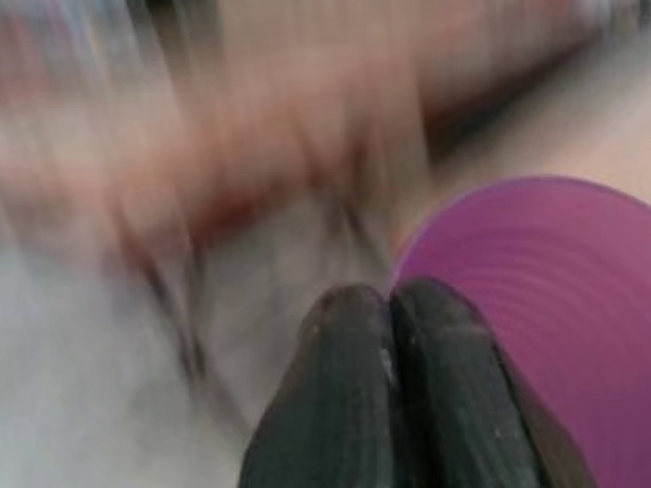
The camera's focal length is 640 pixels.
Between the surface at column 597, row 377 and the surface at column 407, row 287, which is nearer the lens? surface at column 407, row 287
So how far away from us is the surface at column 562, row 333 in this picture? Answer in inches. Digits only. 5.3
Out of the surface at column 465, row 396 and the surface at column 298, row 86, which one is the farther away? surface at column 298, row 86
